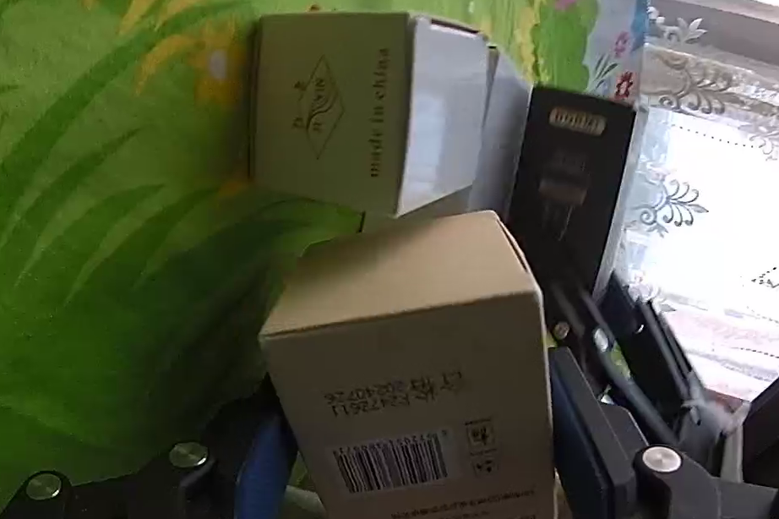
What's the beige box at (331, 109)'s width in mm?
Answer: 56
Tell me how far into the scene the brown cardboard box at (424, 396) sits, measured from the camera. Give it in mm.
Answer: 90
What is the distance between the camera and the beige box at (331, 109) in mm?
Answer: 103
